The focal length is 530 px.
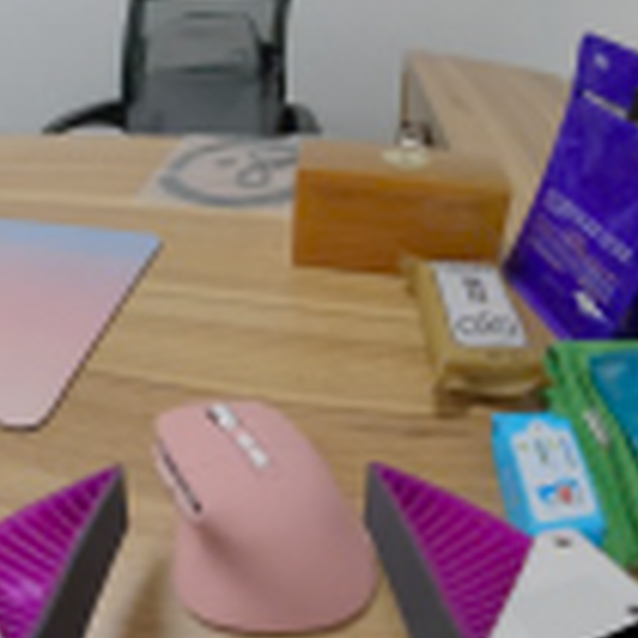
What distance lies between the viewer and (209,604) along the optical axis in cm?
18.1

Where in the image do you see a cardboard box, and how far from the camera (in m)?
(404,203), 0.353 m

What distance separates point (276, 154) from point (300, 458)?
1.340 feet

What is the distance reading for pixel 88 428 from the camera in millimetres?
254

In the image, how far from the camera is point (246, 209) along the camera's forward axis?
45.6cm

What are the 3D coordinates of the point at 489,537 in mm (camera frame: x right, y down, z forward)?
(41, 51, 112)

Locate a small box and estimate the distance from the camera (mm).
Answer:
(483, 325), 290 mm

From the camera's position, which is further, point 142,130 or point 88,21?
point 88,21

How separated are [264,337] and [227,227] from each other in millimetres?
139

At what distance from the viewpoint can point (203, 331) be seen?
325 mm

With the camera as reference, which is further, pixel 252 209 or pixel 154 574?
pixel 252 209

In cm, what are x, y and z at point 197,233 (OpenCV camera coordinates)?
(-9.7, -6.8, 41.8)

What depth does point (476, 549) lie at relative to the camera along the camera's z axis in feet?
0.355

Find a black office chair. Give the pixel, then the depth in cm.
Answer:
(203, 57), 106.1 cm

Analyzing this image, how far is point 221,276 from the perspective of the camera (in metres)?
0.372

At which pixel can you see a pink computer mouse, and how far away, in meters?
(252,513), 0.186 meters

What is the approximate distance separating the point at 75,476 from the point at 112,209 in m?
0.285

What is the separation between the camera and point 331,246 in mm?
376

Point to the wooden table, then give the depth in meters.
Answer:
(191, 331), 0.324 meters

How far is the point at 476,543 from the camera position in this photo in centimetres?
11.0

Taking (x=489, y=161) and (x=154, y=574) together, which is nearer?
(x=154, y=574)

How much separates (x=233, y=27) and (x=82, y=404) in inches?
41.67

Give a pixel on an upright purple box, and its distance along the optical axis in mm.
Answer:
[622,179], 286 mm
